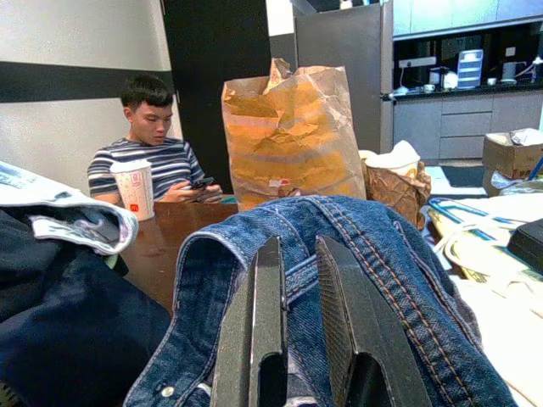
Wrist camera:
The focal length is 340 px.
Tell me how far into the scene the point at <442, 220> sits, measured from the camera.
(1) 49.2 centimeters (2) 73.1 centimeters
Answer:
1
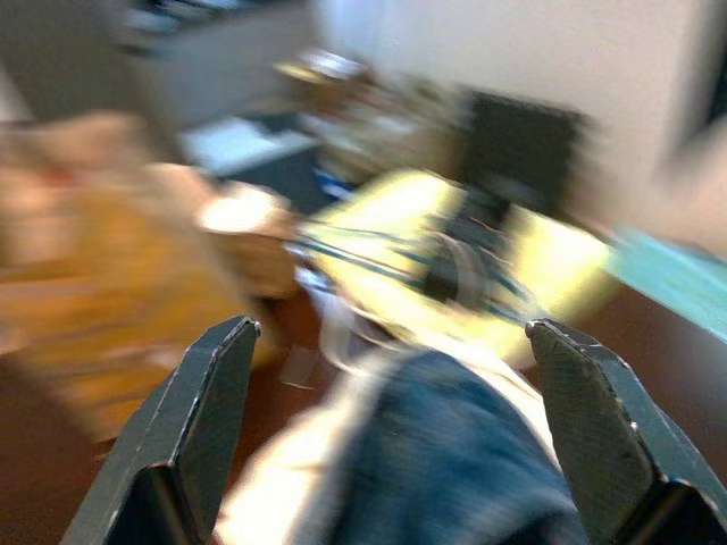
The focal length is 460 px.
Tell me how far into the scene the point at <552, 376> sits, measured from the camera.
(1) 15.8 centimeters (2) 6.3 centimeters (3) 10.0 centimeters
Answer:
3
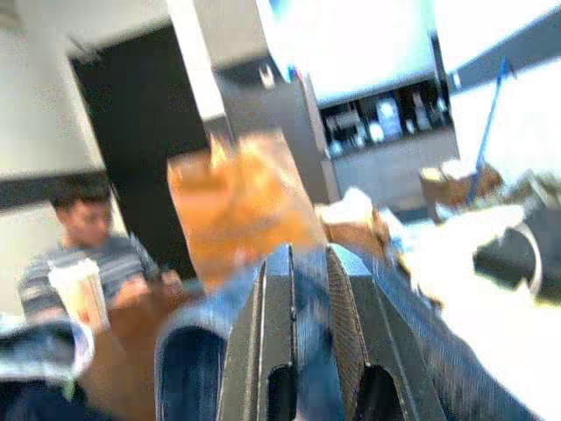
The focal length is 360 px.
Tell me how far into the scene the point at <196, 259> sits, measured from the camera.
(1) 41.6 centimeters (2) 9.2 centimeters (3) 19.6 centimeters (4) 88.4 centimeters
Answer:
1
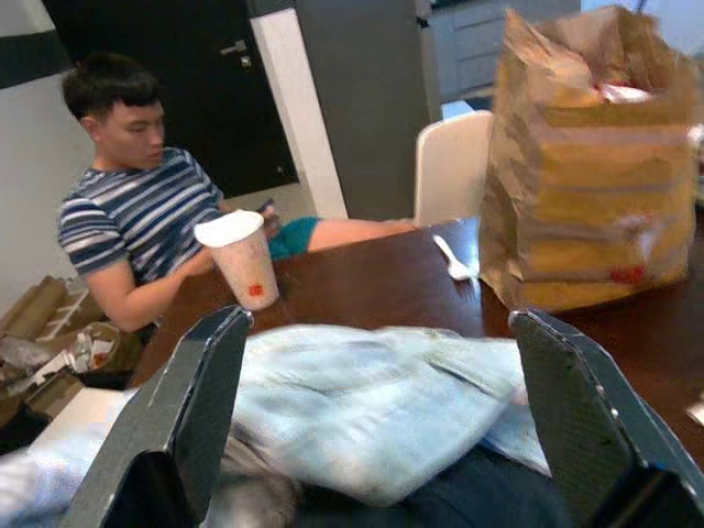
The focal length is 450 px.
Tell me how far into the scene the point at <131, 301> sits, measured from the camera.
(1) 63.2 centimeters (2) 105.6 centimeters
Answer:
2
